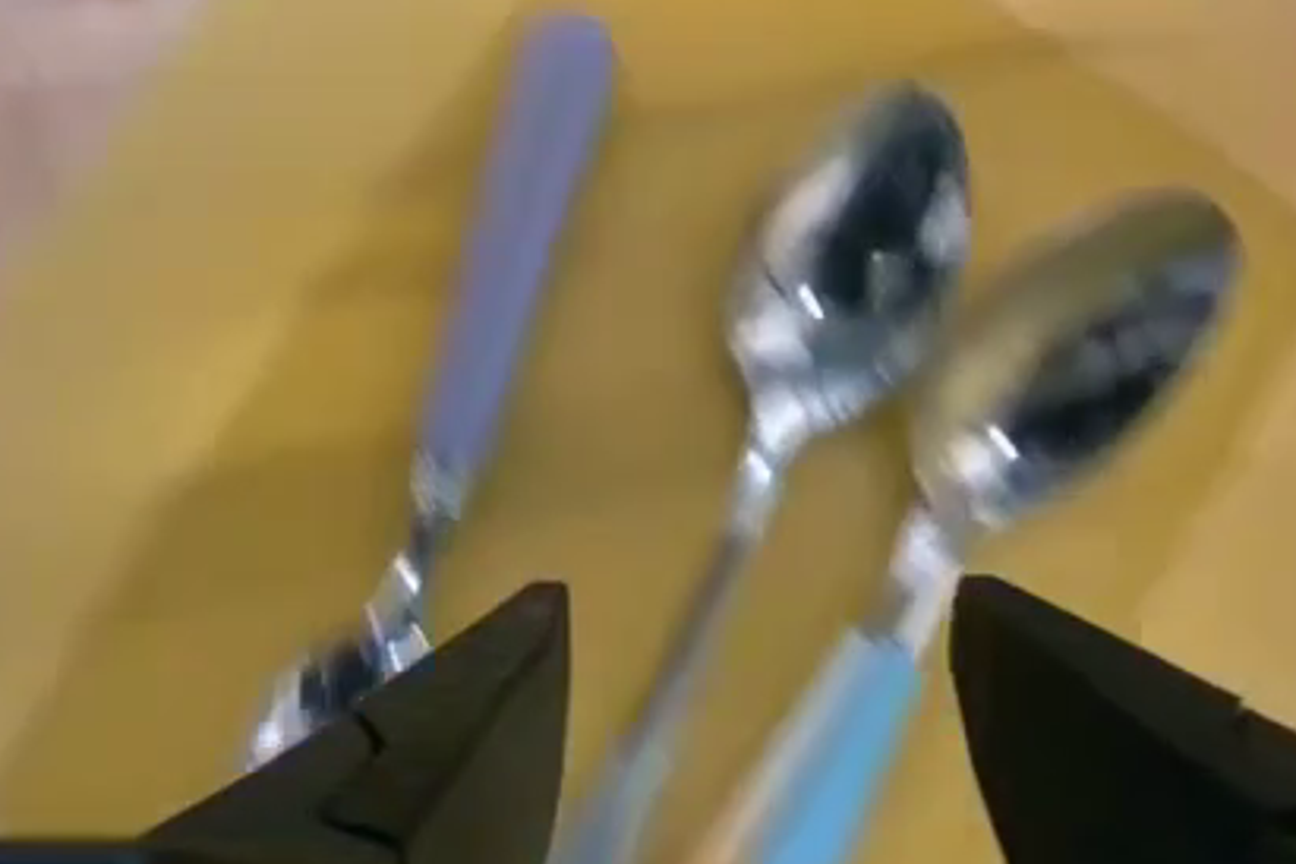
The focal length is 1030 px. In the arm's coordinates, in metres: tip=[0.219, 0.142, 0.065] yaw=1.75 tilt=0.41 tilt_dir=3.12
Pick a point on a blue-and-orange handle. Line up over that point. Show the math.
Blue-and-orange handle: pixel (815, 815)
Going straight down, the gripper lands at: (691, 571)
Gap right in the picture ~ 0.023 m
Gap up in the picture ~ -0.044 m
Picture right, in the arm's axes = (cos(yaw), sin(yaw)) = (cos(1.75), sin(1.75)) = (-0.178, 0.984)
Picture up, in the arm's axes = (-sin(yaw), cos(yaw)) = (-0.984, -0.178)
Move = gap right * picture right + gap up * picture up = 0.023 * (-0.178, 0.984) + (-0.044) * (-0.984, -0.178) = (0.039, 0.030) m
Goal = tip + move = (0.219, 0.142) + (0.039, 0.030) = (0.258, 0.172) m
Length of the move = sqrt(0.039**2 + 0.030**2) = 0.049 m
Lined up to begin with (within 0.02 m)? 0.049 >= 0.02, so no
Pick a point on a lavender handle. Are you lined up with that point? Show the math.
Lavender handle: pixel (480, 279)
Going straight down, the gripper lands at: (691, 571)
Gap right in the picture ~ -0.037 m
Gap up in the picture ~ 0.051 m
Picture right, in the arm's axes = (cos(yaw), sin(yaw)) = (cos(1.75), sin(1.75)) = (-0.178, 0.984)
Picture up, in the arm's axes = (-sin(yaw), cos(yaw)) = (-0.984, -0.178)
Move = gap right * picture right + gap up * picture up = -0.037 * (-0.178, 0.984) + 0.051 * (-0.984, -0.178) = (-0.044, -0.045) m
Goal = tip + move = (0.219, 0.142) + (-0.044, -0.045) = (0.175, 0.097) m
Length of the move = sqrt((-0.044)**2 + (-0.045)**2) = 0.063 m
Lined up (within 0.02 m)? 0.063 >= 0.02, so no
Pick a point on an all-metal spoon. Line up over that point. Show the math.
All-metal spoon: pixel (837, 228)
Going straight down, the gripper lands at: (691, 571)
Gap right in the picture ~ 0.023 m
Gap up in the picture ~ 0.059 m
Picture right, in the arm's axes = (cos(yaw), sin(yaw)) = (cos(1.75), sin(1.75)) = (-0.178, 0.984)
Picture up, in the arm's axes = (-sin(yaw), cos(yaw)) = (-0.984, -0.178)
Move = gap right * picture right + gap up * picture up = 0.023 * (-0.178, 0.984) + 0.059 * (-0.984, -0.178) = (-0.062, 0.012) m
Goal = tip + move = (0.219, 0.142) + (-0.062, 0.012) = (0.157, 0.154) m
Length of the move = sqrt((-0.062)**2 + 0.012**2) = 0.063 m
Lined up to begin with (within 0.02 m)? 0.063 >= 0.02, so no
